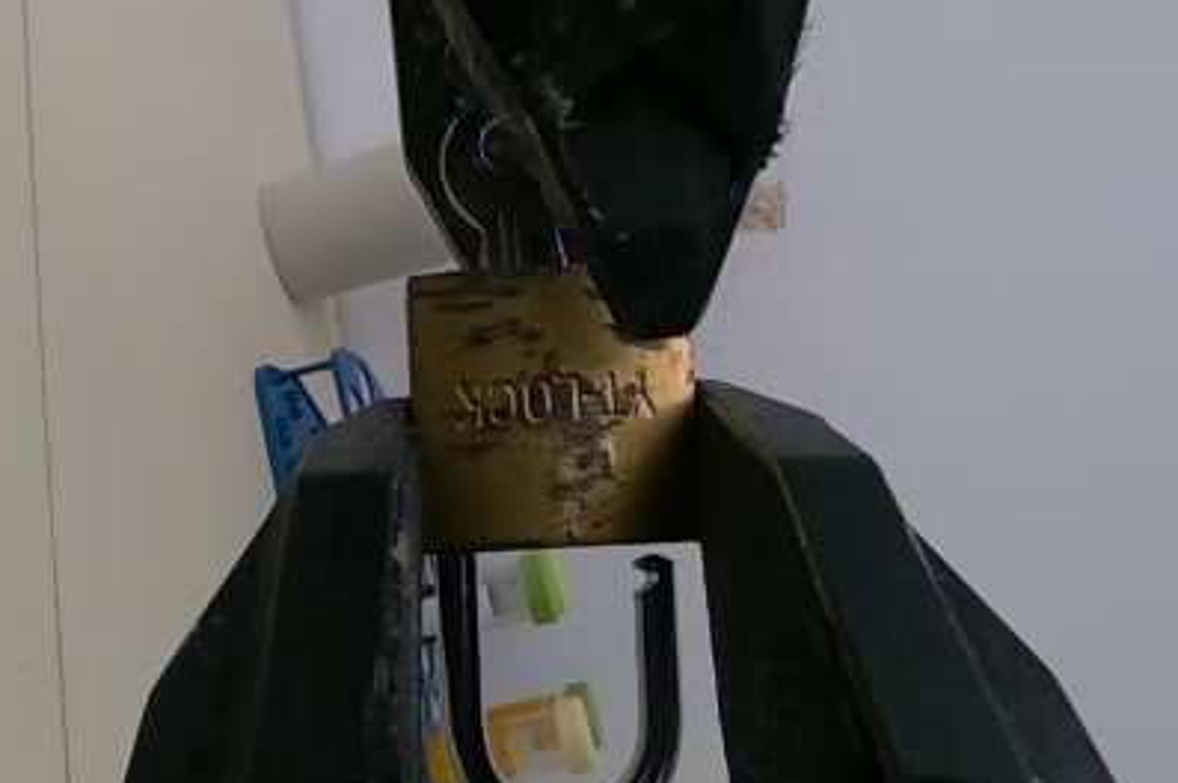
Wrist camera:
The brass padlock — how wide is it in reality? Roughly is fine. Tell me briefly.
Approximately 23 mm.
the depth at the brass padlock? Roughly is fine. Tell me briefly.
Roughly 96 mm.
